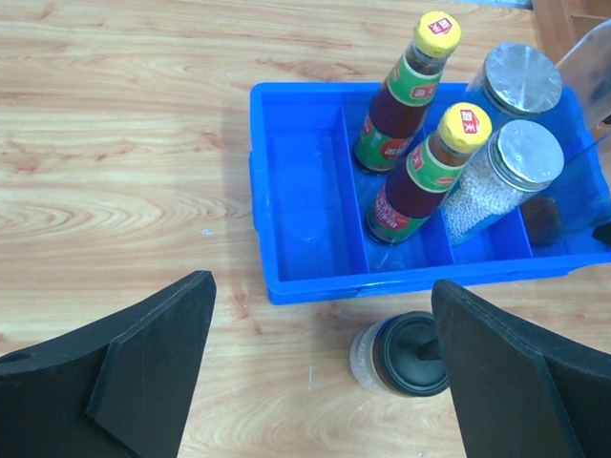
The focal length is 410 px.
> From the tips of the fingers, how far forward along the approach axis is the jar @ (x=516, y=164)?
15.8 centimeters.
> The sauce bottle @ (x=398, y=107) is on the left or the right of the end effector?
Right.
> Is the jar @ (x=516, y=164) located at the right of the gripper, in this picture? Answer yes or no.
Yes.
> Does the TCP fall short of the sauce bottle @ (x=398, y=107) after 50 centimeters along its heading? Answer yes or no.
No.
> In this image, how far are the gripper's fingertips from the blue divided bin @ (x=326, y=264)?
26.6 centimeters.
